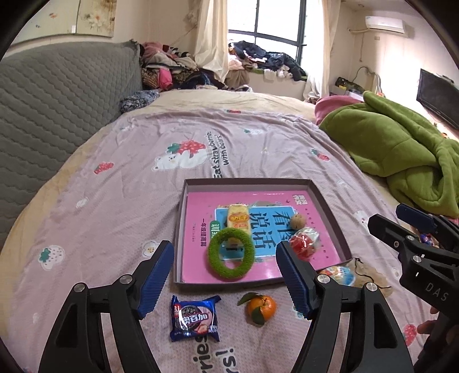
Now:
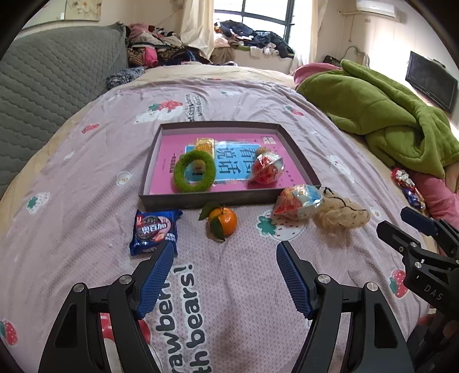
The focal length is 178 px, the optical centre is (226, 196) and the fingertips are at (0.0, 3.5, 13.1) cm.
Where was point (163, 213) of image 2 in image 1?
[203, 302]
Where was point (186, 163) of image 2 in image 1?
[221, 241]
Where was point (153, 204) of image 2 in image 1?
[188, 287]
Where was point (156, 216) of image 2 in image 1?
[195, 306]
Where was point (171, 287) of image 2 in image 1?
[214, 369]
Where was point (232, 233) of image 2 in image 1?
[270, 317]
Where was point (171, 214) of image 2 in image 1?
[211, 304]
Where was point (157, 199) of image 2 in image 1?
[194, 285]
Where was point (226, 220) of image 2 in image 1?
[266, 308]
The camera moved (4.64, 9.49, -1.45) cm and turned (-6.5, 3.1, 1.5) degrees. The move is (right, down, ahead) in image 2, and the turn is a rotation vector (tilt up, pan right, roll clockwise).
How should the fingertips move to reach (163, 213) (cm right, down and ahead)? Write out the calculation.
In image 1: (203, 302)
Lens distortion: too large to triangulate
Estimated depth: about 23.0 cm
Right of the camera: about -8.6 cm
Down from the camera: about 2.2 cm
From the fingertips = (right, down, depth) - fingertips = (-8.6, 2.2, 23.0) - (0.0, 3.5, 13.1) = (-8.6, -1.3, 9.9) cm
Between the fingers? no
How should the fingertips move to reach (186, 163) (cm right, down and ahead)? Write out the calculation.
In image 1: (221, 241)
Lens distortion: small
Without the rotation = (221, 241) rotated by (6.5, -3.1, -1.5) degrees = (212, 220)
Shift in y = 220 - 163 = 57 px
Pixels from centre = 220 - 196 = 24 px
Depth = (focal length * move down - pixels from centre * move ahead) / shift = (178 * 9.49 - 24 * (-1.45)) / 57 = (1689.22 - (-34.8)) / 57 = 1724.02 / 57 = 30.2 cm
Right of the camera: about -7.0 cm
Down from the camera: about -5.8 cm
From the fingertips = (right, down, depth) - fingertips = (-7.0, -5.8, 30.2) - (0.0, 3.5, 13.1) = (-7.0, -9.3, 17.1) cm
Between the fingers? no
